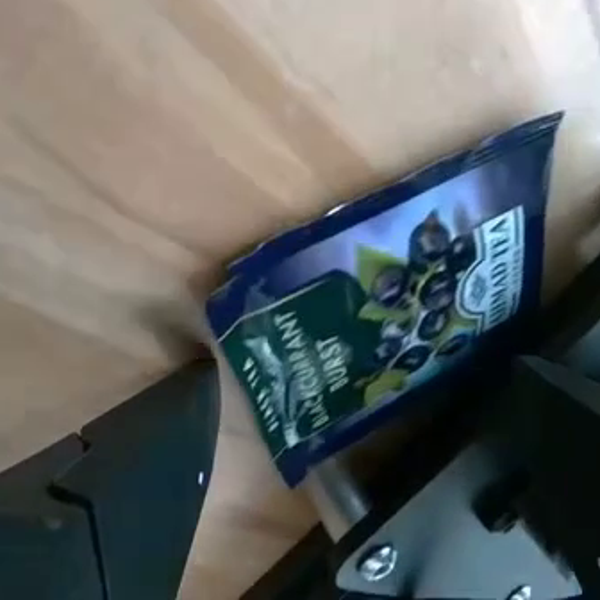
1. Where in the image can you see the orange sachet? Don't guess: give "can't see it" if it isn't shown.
can't see it
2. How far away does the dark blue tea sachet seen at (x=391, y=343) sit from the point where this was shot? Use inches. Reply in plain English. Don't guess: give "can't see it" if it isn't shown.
4.1 in or so.
